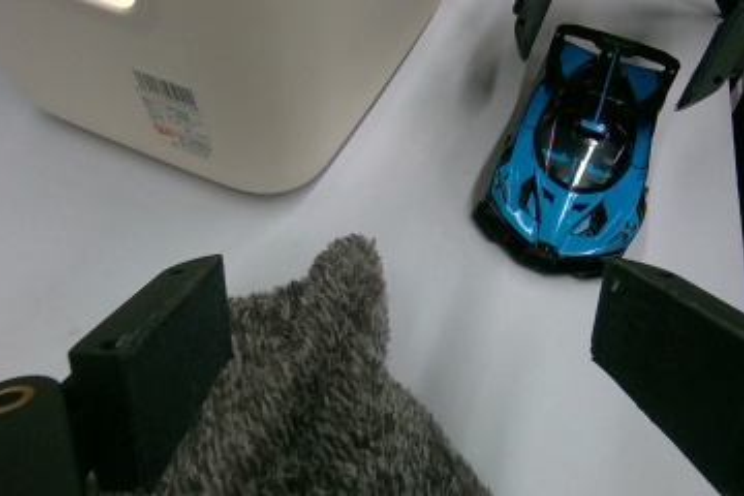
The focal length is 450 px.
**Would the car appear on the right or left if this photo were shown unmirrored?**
Right

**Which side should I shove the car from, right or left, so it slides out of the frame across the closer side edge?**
Left

